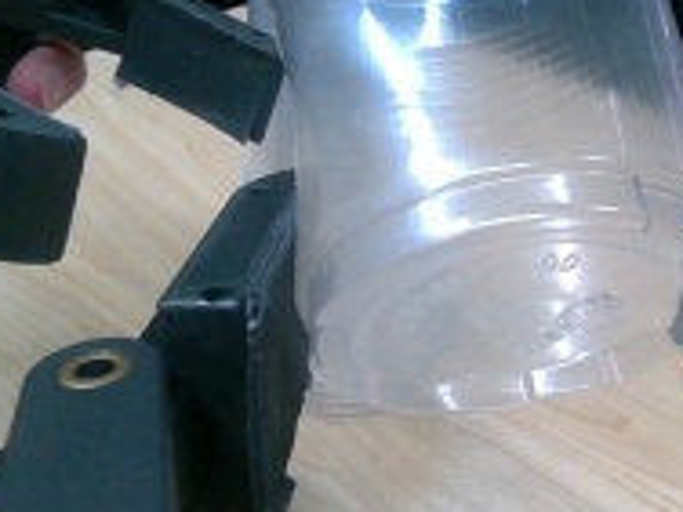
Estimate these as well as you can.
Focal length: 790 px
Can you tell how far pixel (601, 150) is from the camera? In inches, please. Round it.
3
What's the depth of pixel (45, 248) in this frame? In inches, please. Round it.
5
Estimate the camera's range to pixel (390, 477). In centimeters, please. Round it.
29
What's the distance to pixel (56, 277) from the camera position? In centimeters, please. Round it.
39
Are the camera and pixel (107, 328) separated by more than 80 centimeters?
No.
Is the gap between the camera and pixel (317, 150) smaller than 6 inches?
Yes.
